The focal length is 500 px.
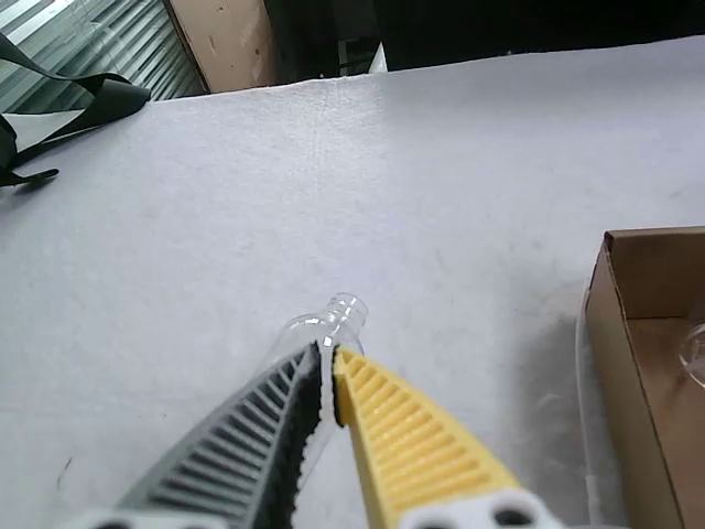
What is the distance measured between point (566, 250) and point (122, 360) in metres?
0.244

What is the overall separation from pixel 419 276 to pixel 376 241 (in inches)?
1.52

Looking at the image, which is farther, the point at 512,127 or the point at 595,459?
the point at 512,127

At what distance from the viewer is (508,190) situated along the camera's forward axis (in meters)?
0.311

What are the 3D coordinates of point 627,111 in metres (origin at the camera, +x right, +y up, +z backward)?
(0.191, 0.108, -0.347)

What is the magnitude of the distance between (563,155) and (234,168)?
23.4cm

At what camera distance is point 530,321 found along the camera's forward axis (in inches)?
9.49

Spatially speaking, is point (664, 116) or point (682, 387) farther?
point (664, 116)

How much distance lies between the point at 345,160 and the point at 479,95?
0.408 feet

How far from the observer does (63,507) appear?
21.4 cm

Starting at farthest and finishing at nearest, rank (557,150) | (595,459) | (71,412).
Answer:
(557,150) > (71,412) > (595,459)

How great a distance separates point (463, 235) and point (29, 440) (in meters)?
0.247

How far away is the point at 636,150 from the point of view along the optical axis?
0.318 metres

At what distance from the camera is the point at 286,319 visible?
0.265 meters

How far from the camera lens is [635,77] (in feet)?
1.226

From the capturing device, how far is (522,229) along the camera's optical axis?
285mm

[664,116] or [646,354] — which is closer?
[646,354]

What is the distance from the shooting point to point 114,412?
0.243m

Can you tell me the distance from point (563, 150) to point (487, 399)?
0.633 feet

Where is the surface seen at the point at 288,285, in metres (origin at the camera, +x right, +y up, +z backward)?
(-0.037, -0.011, -0.283)

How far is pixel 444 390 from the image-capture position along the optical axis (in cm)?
22.5

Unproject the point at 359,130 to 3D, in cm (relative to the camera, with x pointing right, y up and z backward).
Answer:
(0.6, 10.6, -38.7)

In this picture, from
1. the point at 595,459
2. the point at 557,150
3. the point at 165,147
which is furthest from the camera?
the point at 165,147
